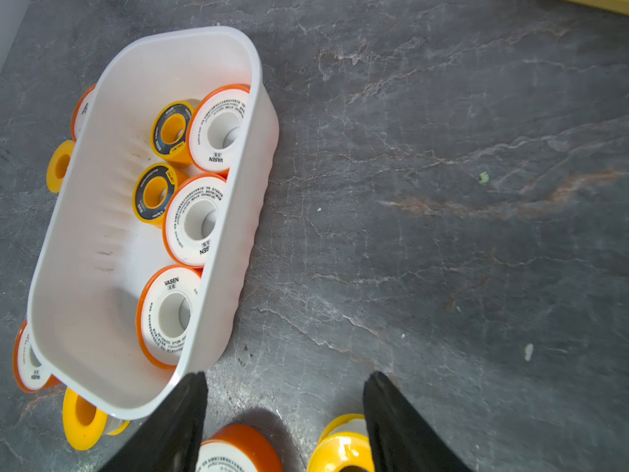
Input: How far does the spool at (219, 113) sit to either side of the jaws?
[a] left 6 cm [b] right 6 cm
Output: a
Input: please estimate depth for the spool at (219, 113)
[a] 43 cm [b] 165 cm [c] 84 cm [d] 22 cm
Output: d
